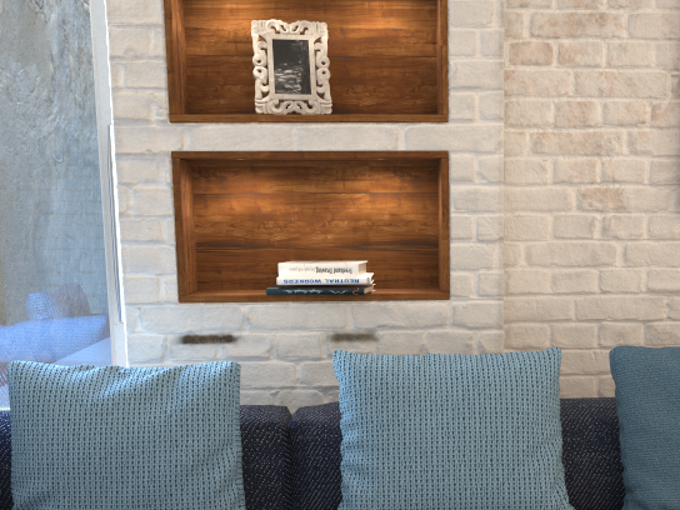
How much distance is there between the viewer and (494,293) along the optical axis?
2780 millimetres

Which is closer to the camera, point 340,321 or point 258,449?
point 258,449

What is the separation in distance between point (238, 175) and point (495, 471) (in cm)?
111

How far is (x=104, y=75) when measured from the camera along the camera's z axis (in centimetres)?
301

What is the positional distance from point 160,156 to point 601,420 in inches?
49.4

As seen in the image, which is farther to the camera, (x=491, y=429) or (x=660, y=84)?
(x=660, y=84)

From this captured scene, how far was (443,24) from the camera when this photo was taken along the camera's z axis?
2761 millimetres

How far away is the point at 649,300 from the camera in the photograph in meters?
2.94

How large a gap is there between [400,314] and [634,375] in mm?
649

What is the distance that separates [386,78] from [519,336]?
2.52 ft

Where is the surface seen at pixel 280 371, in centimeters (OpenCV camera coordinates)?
(-15, 30, 281)

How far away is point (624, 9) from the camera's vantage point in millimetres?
2912

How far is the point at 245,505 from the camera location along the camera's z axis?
253cm

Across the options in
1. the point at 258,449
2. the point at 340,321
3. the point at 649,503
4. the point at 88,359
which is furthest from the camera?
the point at 88,359

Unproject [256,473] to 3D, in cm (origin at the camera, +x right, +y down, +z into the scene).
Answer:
(-20, 51, 253)

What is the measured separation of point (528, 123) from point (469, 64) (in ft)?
0.90

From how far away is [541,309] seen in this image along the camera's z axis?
2952 millimetres

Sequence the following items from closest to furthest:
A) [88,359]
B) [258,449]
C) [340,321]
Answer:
[258,449]
[340,321]
[88,359]

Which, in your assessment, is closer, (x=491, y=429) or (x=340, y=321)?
(x=491, y=429)

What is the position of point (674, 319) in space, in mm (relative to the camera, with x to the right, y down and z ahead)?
(919, 172, 2937)

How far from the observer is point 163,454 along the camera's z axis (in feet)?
7.88

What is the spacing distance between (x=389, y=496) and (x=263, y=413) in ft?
1.38

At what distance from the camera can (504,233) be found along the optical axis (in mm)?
2946
